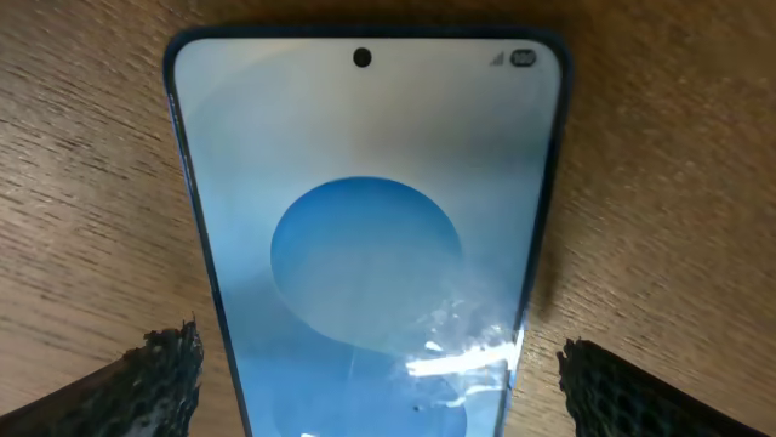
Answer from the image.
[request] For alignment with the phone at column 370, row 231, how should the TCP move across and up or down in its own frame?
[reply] Left 0.3 centimeters, then up 3.1 centimeters
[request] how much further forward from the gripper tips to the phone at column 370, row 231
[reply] About 0.7 centimeters
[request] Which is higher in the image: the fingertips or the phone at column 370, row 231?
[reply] The phone at column 370, row 231
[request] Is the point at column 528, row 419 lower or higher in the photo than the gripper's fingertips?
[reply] Lower
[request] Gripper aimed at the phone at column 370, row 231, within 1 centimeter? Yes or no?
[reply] No
